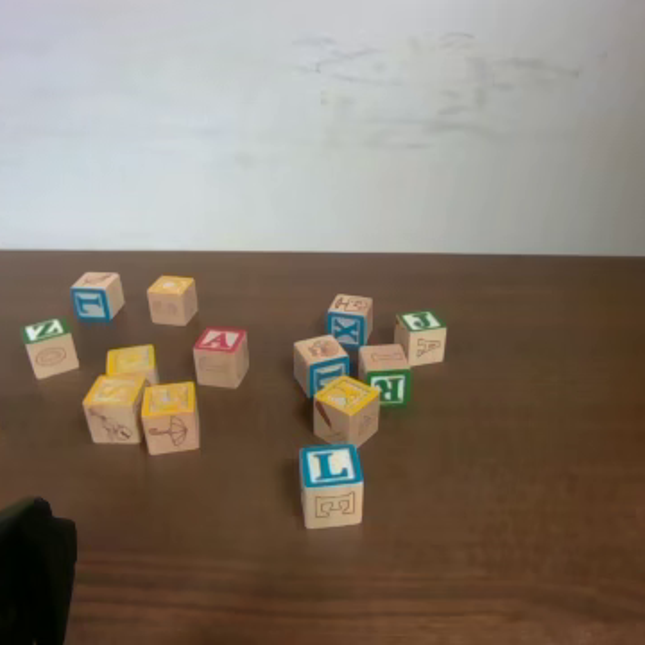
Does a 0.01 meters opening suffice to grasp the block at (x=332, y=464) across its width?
No.
